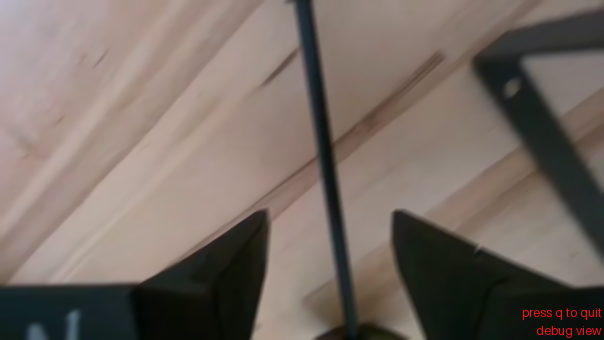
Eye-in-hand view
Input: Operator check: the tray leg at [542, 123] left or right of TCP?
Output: right
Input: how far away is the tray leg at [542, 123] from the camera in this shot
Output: Roughly 12.1cm.
